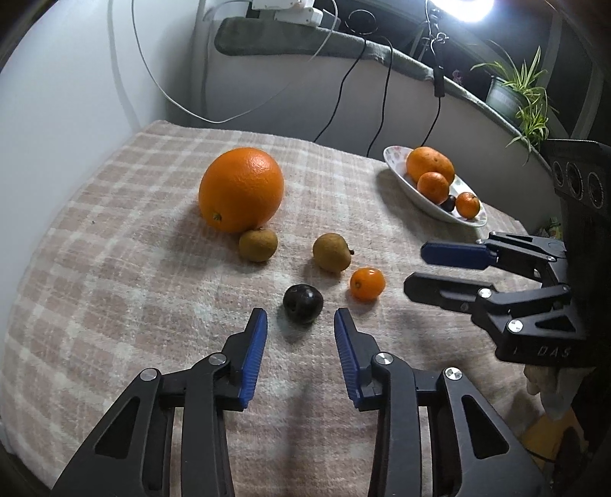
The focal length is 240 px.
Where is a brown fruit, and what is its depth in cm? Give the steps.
Location: (258, 245)
Endpoints: (238, 246), (277, 246)
Apparent size = 277 - 238 = 39 px
Actual size ≈ 2.8 cm
Depth = focal length * actual size / apparent size = 240 * 2.8 / 39 = 17.2 cm
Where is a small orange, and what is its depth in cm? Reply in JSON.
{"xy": [367, 283], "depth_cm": 15.5}
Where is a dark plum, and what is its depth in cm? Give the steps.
Location: (303, 301)
Endpoints: (293, 322), (311, 285)
Apparent size = sqrt((311 - 293)^2 + (322 - 285)^2) = 41 px
Actual size ≈ 2.5 cm
Depth = focal length * actual size / apparent size = 240 * 2.5 / 41 = 14.6 cm
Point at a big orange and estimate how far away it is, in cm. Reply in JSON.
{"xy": [241, 189], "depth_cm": 14.7}
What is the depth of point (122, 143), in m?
0.231
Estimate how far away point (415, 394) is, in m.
0.057
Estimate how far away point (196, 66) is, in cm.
32.3
